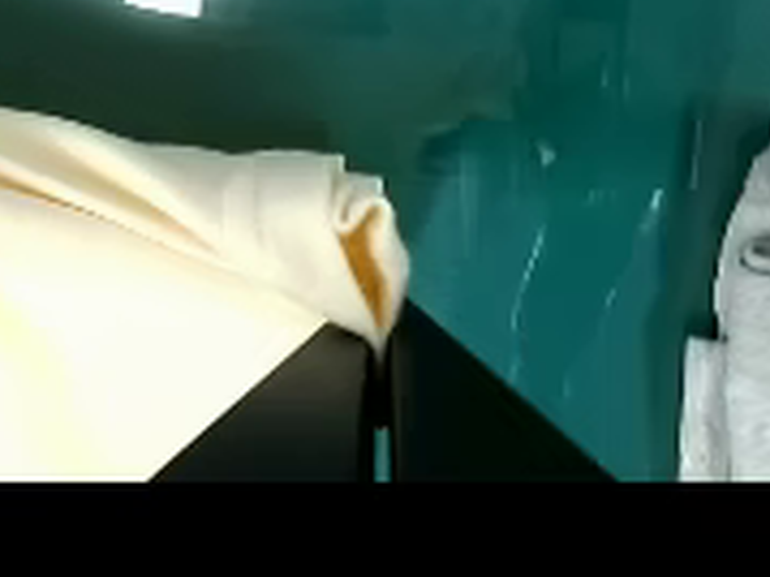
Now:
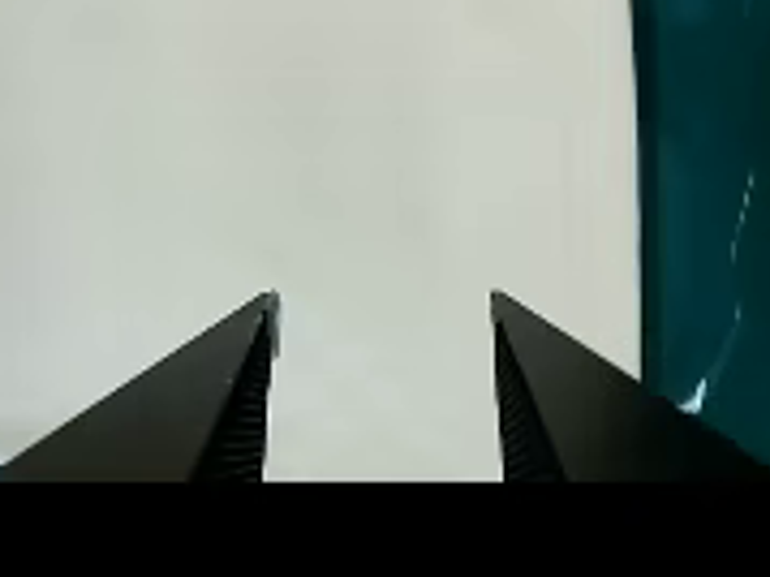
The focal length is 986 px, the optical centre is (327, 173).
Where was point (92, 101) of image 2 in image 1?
out of view
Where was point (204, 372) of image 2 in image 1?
on the gripper
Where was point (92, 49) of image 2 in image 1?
out of view
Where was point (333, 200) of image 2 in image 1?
out of view
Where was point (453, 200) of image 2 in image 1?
out of view
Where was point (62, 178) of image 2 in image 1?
out of view
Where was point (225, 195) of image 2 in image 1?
out of view
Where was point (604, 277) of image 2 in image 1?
out of view
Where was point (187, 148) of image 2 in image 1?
out of view
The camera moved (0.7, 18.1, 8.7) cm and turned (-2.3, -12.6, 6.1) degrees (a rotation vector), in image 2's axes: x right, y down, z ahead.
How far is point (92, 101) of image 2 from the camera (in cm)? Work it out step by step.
Match in image 1: out of view, so can't triangulate
Depth ≈ 31.4 cm
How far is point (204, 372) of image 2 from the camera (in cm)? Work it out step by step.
Match in image 1: it moves with the camera, so can't triangulate
Depth ≈ 13.3 cm
